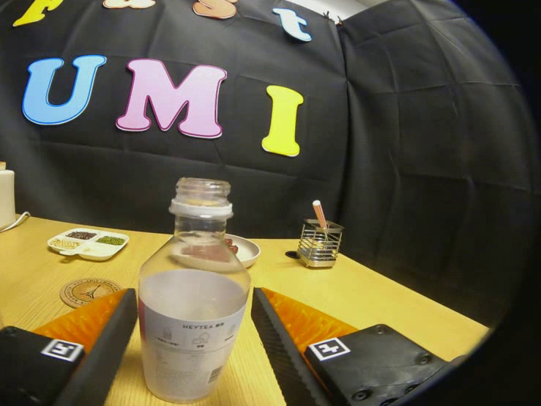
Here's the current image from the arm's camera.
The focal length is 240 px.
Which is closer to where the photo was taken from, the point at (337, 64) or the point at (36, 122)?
the point at (36, 122)
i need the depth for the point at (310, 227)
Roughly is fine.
53 cm
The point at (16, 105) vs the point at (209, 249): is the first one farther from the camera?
yes
